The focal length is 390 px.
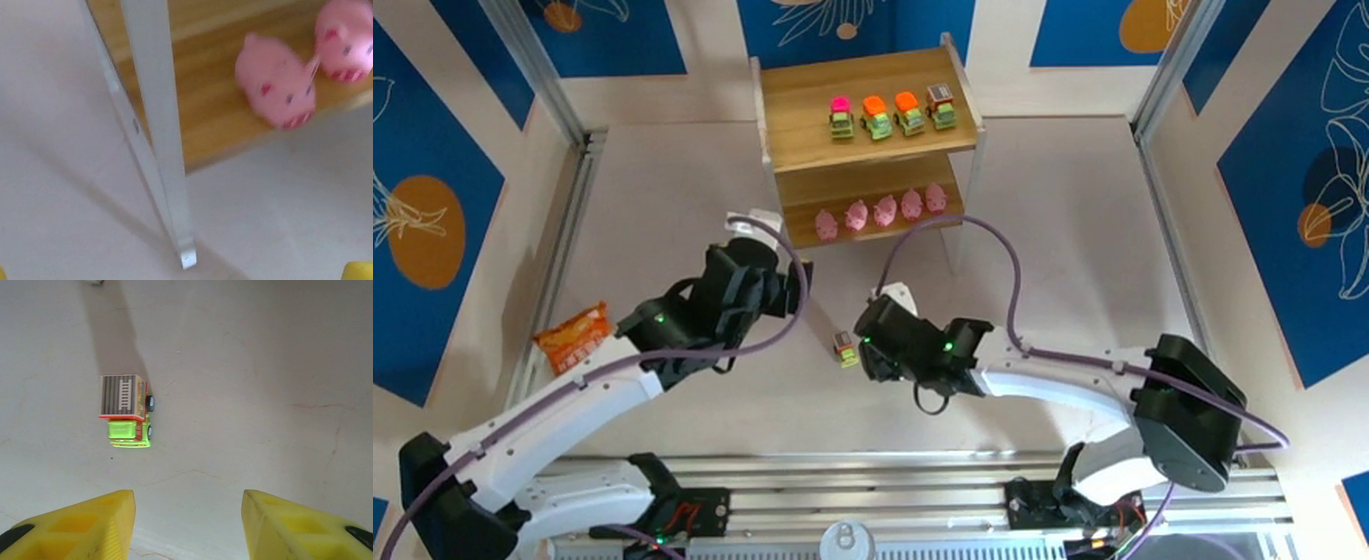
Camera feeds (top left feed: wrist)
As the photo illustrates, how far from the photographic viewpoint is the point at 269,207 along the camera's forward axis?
1.139 ft

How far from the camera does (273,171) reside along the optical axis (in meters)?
0.365

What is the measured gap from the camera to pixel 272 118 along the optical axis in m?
0.189

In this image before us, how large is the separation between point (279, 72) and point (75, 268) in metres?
0.238

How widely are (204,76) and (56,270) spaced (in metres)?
0.214

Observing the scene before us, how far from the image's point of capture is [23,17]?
0.486m

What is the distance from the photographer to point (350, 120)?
39.1 centimetres

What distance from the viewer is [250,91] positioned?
192mm

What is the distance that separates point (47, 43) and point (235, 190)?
0.284m

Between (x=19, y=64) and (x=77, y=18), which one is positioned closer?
(x=19, y=64)

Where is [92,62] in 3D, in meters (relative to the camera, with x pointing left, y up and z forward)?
(0.107, 0.088, 0.442)

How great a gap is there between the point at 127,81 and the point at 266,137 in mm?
81

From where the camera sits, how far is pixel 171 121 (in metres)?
0.147

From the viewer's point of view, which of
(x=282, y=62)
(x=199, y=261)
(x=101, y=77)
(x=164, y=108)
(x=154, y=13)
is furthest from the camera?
(x=101, y=77)

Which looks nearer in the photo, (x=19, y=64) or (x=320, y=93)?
(x=320, y=93)

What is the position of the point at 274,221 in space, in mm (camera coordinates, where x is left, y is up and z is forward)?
(-75, -70, 340)

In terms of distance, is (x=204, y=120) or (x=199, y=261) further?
(x=199, y=261)

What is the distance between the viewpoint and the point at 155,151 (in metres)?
0.162

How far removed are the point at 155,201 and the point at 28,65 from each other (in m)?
0.228

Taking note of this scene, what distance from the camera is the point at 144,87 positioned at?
126 mm

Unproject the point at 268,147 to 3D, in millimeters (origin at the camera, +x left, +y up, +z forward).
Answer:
(-77, -7, 378)

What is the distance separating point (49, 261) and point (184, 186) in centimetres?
19.0

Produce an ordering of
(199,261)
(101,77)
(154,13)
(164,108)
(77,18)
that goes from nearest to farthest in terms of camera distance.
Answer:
1. (154,13)
2. (164,108)
3. (199,261)
4. (101,77)
5. (77,18)
